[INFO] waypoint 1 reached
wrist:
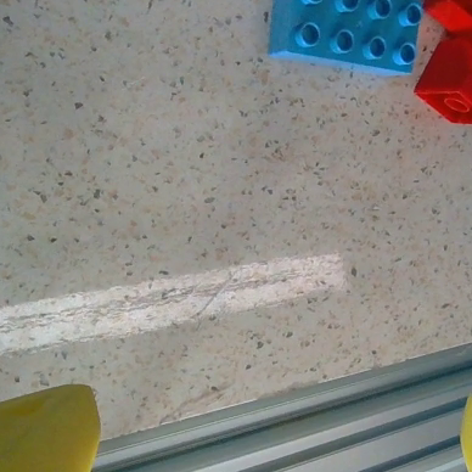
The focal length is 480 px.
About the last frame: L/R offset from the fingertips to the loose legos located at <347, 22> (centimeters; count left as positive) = -2.7
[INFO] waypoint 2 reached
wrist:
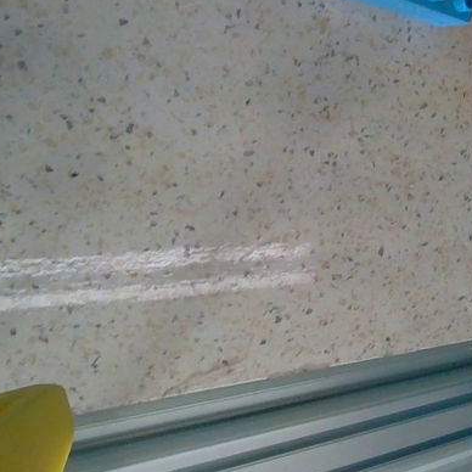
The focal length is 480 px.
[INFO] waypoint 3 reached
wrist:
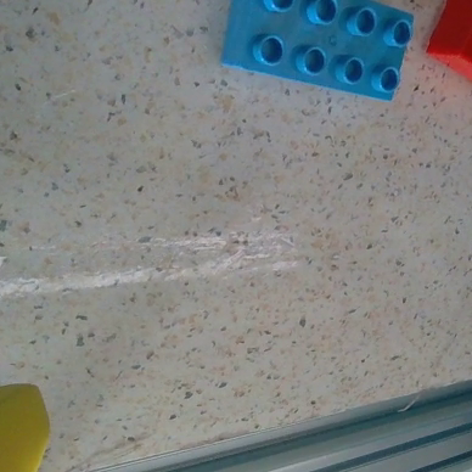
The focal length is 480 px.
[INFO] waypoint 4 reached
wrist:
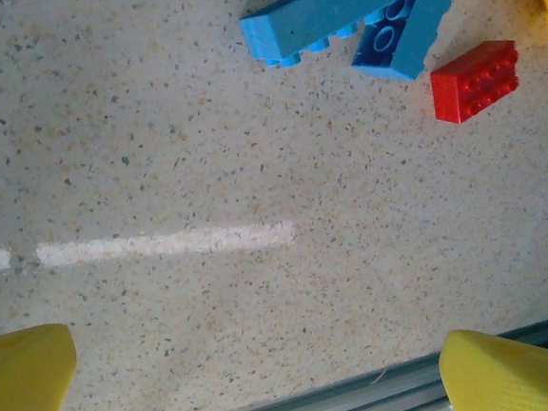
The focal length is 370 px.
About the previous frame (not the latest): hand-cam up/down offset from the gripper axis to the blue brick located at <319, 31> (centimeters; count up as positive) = 6.3
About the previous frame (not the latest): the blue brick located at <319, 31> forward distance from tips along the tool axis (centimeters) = 10.4
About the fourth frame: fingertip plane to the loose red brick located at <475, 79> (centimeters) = 16.3
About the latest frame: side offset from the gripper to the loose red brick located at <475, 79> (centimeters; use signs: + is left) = -12.8
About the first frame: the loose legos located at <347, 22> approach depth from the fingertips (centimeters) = 14.8
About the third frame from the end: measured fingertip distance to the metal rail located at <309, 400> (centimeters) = 17.2
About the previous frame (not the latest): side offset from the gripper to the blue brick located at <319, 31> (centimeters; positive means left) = -1.2
